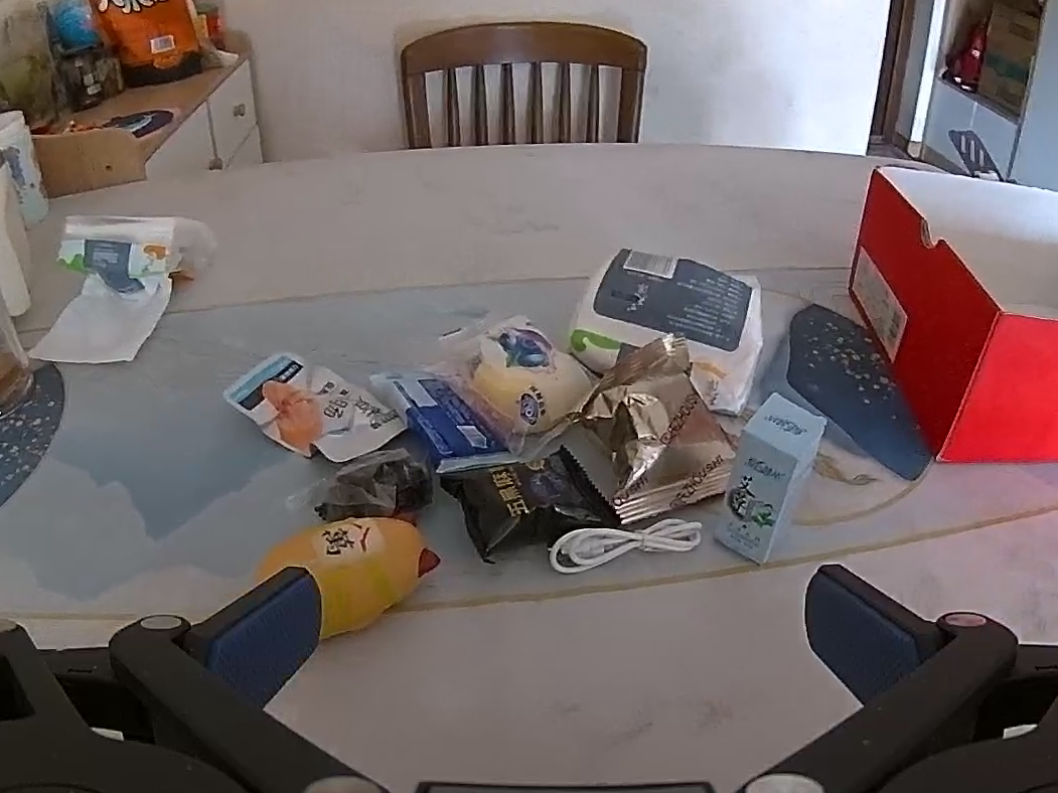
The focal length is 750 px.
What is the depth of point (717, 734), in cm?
28.6
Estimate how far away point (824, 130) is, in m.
1.519
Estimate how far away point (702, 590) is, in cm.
34.7
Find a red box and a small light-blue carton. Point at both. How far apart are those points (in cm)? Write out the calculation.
Red box: at (1038, 325), depth ~ 35.0 cm
Small light-blue carton: at (781, 443), depth ~ 32.3 cm
Gap across the image ~ 17.2 cm
Depth gap = 35.0 - 32.3 = 2.7 cm
Straight-line distance = sqrt(gap across the image**2 + depth gap**2) = sqrt(17.2**2 + 2.7**2) = 17.4 cm
